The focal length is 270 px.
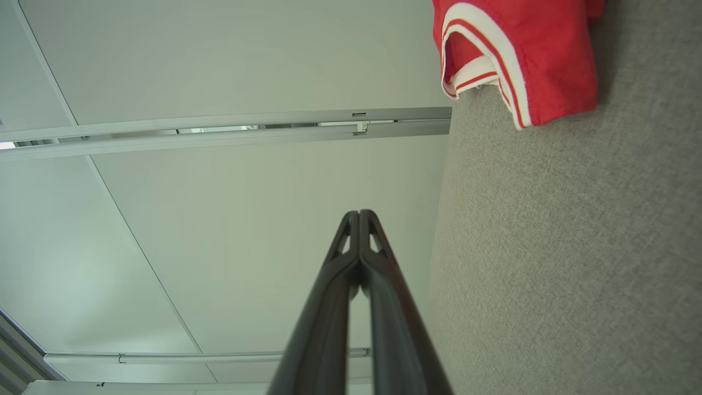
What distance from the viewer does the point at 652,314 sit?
0.10 m

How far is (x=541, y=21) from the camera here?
0.393ft

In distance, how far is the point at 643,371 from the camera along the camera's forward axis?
10.2cm

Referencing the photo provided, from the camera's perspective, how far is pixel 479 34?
0.15m

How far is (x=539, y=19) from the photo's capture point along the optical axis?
0.12 m

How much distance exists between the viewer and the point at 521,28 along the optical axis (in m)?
0.12
